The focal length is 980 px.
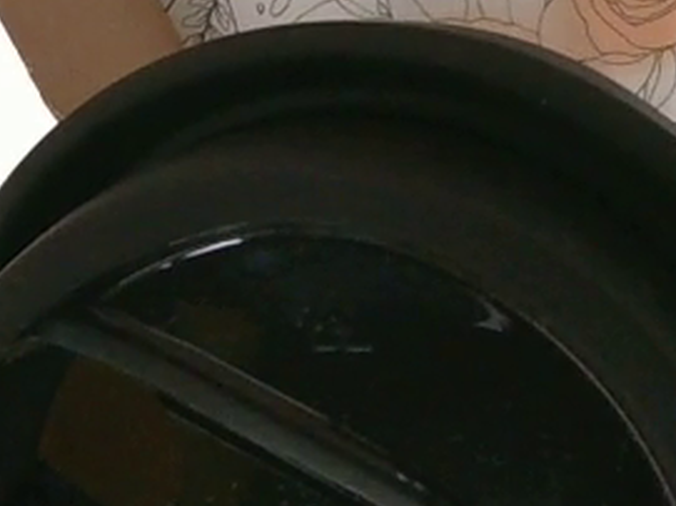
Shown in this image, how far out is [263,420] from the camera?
7.3 cm

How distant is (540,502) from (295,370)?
0.065ft

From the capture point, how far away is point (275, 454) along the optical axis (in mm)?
77

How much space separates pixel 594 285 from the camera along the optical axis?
6.5 centimetres

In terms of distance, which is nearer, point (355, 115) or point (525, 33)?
point (355, 115)

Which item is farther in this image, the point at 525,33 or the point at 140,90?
the point at 525,33

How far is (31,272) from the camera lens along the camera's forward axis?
0.076 m

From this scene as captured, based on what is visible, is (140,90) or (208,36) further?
(208,36)

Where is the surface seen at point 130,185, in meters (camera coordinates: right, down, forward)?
(-0.015, -0.005, 0.073)

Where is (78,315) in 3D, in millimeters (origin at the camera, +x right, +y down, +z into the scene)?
(-20, 5, 76)

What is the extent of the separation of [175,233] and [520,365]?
2.6 centimetres

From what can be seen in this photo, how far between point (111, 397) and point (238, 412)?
1.6cm

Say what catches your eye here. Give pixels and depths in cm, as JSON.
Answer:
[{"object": "round black lid", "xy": [385, 452], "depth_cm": 7.2}]

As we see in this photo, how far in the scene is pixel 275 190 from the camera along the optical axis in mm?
69

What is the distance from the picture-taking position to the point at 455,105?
7.6 cm

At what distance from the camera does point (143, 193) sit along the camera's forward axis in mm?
72

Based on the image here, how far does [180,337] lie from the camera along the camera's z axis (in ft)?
0.246
